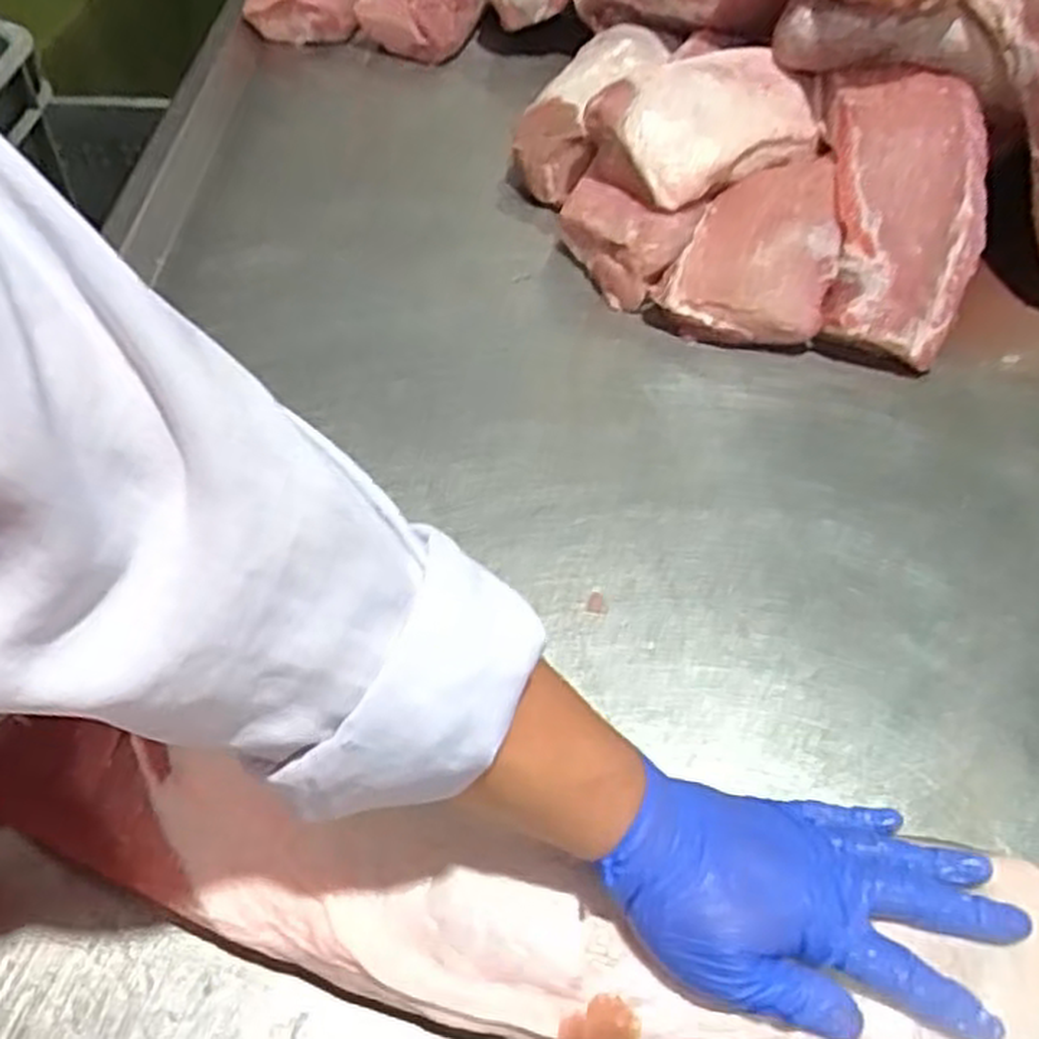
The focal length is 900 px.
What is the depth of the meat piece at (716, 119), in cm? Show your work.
Opposite edges: (594, 168), (799, 79)
True span ~ 19.8 cm
Span in the image = sqrt((799 - 594)**2 + (168 - 79)**2) = 223 px
Depth = focal length * true span / span in the image = 900 * 19.8 / 223 = 79.9 cm
